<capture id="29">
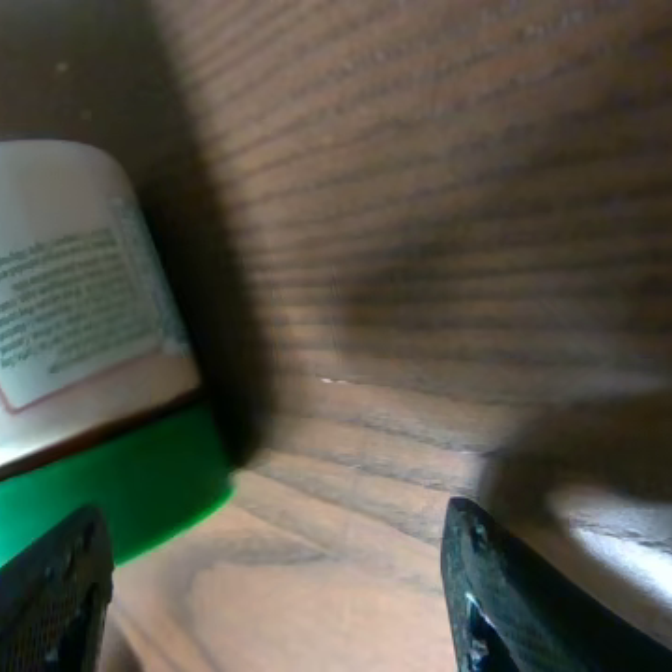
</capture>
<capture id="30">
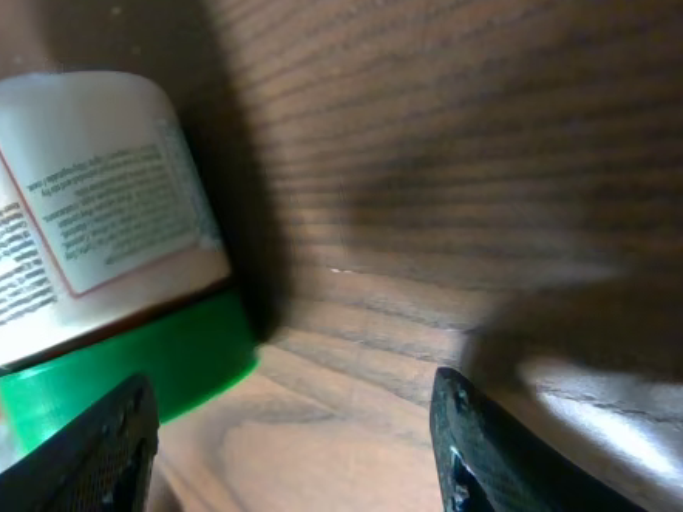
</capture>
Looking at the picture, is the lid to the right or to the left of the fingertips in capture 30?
left

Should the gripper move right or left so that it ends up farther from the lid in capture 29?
right

